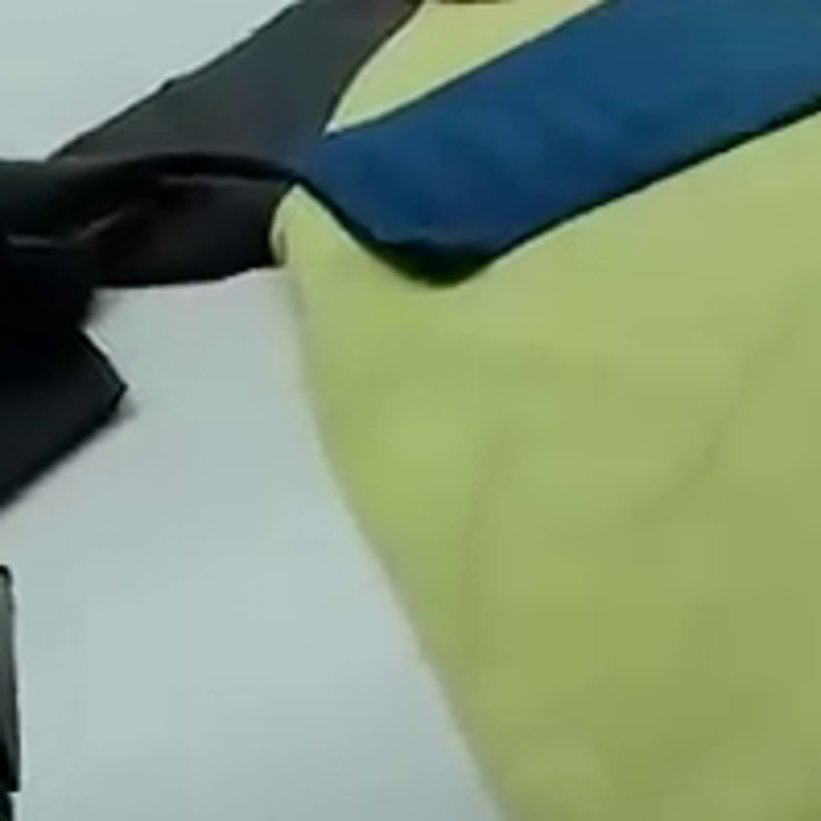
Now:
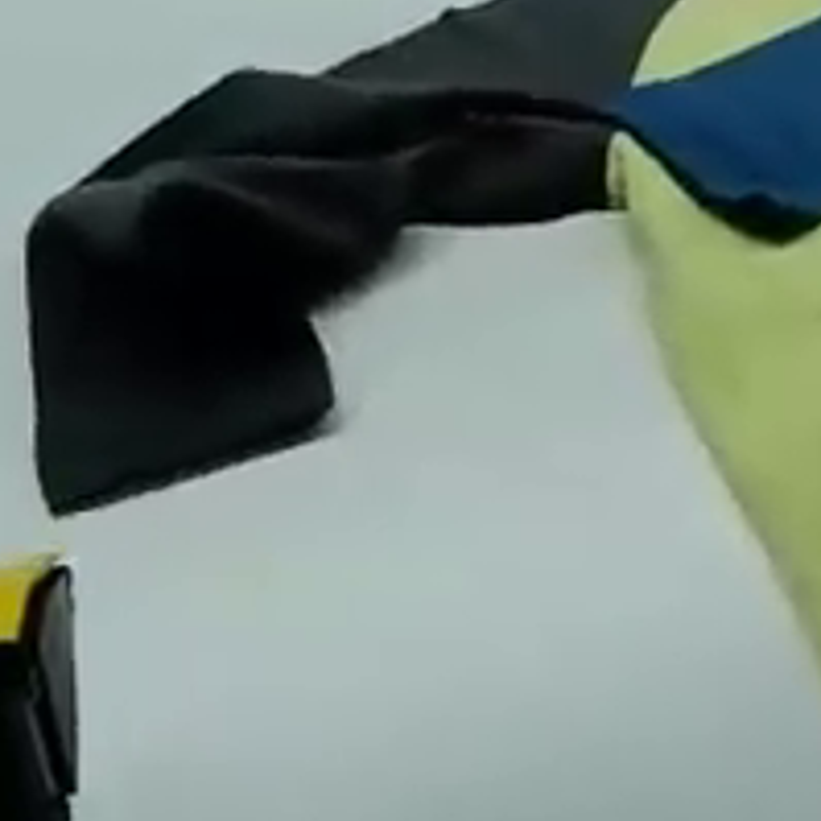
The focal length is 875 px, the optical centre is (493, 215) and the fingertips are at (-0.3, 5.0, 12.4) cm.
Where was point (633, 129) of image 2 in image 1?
[307, 182]
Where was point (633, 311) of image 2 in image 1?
[295, 368]
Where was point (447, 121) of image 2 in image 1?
[138, 189]
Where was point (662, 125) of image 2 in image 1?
[337, 175]
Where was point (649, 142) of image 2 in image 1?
[322, 193]
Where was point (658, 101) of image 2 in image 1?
[341, 148]
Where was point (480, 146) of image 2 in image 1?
[164, 211]
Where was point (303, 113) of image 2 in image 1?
[13, 195]
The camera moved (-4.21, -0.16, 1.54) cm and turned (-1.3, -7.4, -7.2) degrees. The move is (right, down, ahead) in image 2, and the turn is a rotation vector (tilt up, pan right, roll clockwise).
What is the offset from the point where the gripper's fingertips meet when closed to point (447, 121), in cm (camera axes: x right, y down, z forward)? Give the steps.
In image 1: (138, 189)
Lens distortion: too large to triangulate
Estimated depth: about 30.6 cm
Right of the camera = (x - centre x) * depth / focal length = (447 - 493) * 30.6 / 875 = -1.6 cm
Down from the camera = (y - centre y) * depth / focal length = (121 - 215) * 30.6 / 875 = -3.3 cm
From the fingertips = (right, down, depth) - fingertips = (-1.6, -3.3, 30.6) - (-0.3, 5.0, 12.4) = (-1.3, -8.3, 18.2) cm
If I closed now, would that point be between the fingertips? no
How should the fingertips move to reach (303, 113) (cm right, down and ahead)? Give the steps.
In image 1: (13, 195)
Lens distortion: too large to triangulate
Estimated depth: about 29.9 cm
Right of the camera: about -6.6 cm
Down from the camera: about -3.6 cm
From the fingertips = (right, down, depth) - fingertips = (-6.6, -3.6, 29.9) - (-0.3, 5.0, 12.4) = (-6.3, -8.6, 17.5) cm
If I closed now, would that point be between the fingertips? no
